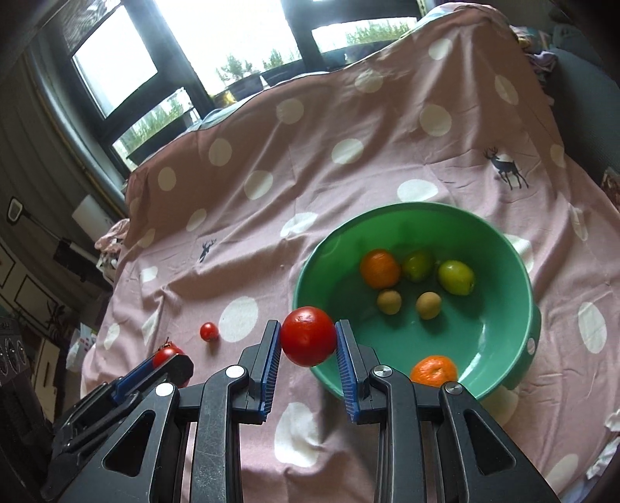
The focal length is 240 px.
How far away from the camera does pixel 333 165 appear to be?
44.3 centimetres

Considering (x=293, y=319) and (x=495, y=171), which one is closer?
(x=293, y=319)

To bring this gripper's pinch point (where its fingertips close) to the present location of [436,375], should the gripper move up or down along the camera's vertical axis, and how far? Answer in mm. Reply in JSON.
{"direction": "down", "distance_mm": 51}

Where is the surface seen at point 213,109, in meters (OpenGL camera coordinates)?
(-0.481, 0.785, -0.944)

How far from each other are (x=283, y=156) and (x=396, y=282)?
38.1cm

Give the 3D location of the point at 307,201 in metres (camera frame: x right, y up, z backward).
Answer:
(-0.002, 0.117, -0.424)

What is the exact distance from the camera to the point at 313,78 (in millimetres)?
451

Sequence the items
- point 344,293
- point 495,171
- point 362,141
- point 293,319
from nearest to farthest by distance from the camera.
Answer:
point 293,319
point 344,293
point 495,171
point 362,141

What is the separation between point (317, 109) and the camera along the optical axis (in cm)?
46.2

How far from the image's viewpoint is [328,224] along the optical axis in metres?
0.362

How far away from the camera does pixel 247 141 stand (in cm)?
50.5

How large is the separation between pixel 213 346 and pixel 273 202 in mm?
276

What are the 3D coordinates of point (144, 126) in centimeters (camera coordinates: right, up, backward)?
(-93.3, 78.9, -94.2)

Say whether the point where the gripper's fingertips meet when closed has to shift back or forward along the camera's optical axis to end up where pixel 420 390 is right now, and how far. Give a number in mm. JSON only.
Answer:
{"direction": "back", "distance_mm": 58}

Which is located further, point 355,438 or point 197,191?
point 197,191

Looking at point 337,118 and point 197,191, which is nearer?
point 337,118

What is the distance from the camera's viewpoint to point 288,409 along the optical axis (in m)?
0.202

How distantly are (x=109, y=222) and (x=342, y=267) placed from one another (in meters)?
1.278

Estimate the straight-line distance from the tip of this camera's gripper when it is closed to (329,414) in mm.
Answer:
106

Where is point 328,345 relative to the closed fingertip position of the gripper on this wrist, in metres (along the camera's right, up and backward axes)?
(0.008, -0.001, 0.020)

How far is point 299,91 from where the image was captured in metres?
0.460

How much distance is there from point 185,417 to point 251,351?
4.0cm

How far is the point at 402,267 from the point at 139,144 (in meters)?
1.523

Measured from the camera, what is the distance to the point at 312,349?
107mm

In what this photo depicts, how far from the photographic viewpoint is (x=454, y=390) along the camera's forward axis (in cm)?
6.4

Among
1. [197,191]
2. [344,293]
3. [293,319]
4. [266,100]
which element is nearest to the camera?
[293,319]

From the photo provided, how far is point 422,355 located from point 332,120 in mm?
484
